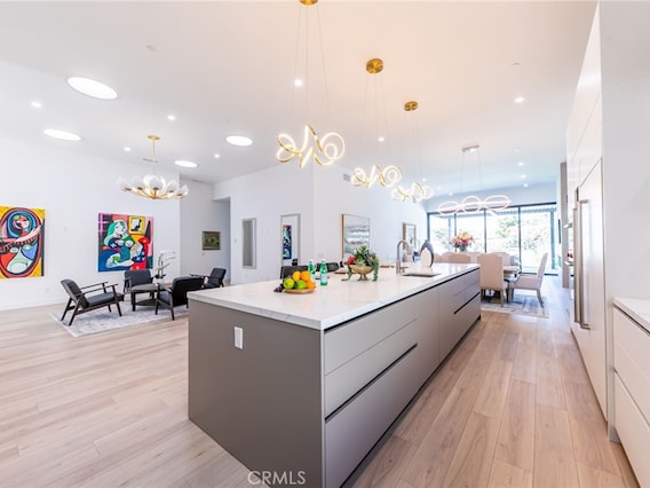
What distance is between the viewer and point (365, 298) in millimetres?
1765

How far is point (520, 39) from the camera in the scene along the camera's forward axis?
9.16ft

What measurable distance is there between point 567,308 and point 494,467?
16.6 ft

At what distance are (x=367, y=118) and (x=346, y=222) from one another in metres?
3.20

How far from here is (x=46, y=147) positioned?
6118 mm

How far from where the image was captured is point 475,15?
8.15ft

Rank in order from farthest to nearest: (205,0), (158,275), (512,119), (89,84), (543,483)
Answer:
(158,275) > (512,119) > (89,84) > (205,0) > (543,483)

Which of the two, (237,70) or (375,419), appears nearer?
(375,419)

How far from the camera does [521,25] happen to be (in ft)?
8.55

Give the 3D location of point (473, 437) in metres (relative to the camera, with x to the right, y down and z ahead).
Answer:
(0.99, 1.28, 1.80)

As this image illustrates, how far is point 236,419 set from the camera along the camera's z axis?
1.69 m

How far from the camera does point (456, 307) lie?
10.4ft

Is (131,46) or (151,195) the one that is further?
(151,195)

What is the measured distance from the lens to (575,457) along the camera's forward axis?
1599 mm

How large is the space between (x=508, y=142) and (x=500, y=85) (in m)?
2.74

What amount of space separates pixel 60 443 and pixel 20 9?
3610 mm

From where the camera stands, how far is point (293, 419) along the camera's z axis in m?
1.36

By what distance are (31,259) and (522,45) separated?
9.10m

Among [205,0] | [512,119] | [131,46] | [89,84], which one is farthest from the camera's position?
[512,119]

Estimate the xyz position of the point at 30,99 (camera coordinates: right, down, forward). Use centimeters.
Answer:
(-428, -211, 408)

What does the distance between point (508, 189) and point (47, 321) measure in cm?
1399

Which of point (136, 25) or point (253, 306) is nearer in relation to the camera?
point (253, 306)

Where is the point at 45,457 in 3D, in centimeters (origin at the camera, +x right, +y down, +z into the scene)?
(-172, 132, 173)
